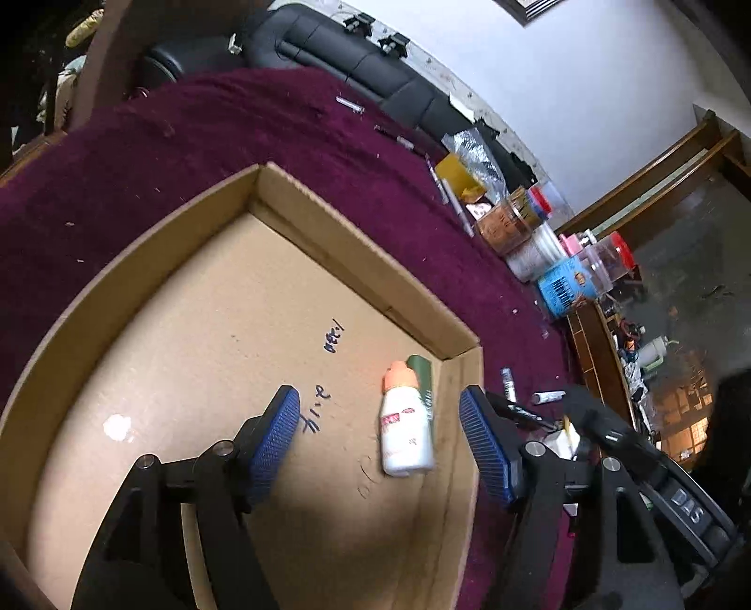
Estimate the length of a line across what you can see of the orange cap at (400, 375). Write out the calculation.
True span ≈ 1.9 cm
Opposite edges: (383, 378), (414, 373)
Apparent span = √((414 − 383)² + (378 − 373)²) = 31 px
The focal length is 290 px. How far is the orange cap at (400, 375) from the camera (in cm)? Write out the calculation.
Distance = focal length × true span ÷ apparent span = 290 × 1.9 ÷ 31 = 17.8 cm
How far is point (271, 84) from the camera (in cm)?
26.7
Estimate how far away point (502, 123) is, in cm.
120.8
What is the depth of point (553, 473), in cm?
6.1
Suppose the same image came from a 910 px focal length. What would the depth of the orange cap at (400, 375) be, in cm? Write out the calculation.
Distance = focal length × true span ÷ apparent span = 910 × 1.9 ÷ 31 = 55.8 cm
